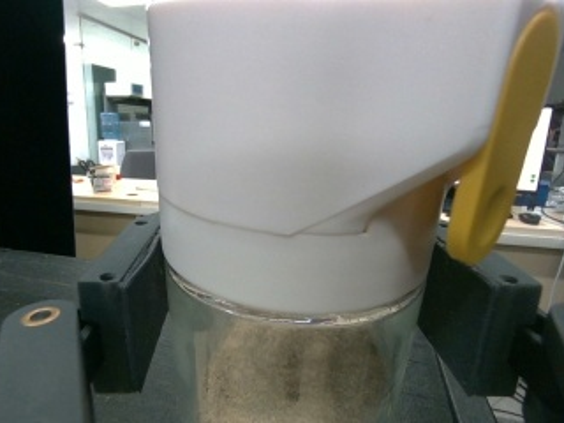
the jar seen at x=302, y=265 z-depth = 61 millimetres
